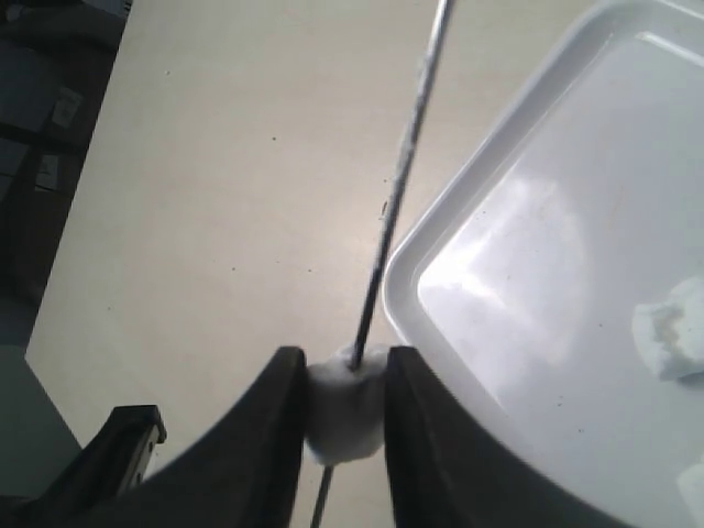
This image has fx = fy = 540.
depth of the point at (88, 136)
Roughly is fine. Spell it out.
One hundred sixty-three centimetres.
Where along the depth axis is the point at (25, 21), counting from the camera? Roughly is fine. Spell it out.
One hundred forty-seven centimetres.
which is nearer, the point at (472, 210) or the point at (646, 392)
The point at (646, 392).
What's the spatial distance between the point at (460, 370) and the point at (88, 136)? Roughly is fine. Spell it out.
One hundred sixty-five centimetres.
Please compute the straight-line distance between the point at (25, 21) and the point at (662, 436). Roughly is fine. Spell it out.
One hundred seventy-four centimetres.
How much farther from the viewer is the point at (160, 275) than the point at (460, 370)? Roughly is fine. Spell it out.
Twenty-four centimetres.
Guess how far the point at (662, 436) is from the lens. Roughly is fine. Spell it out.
Twenty centimetres.
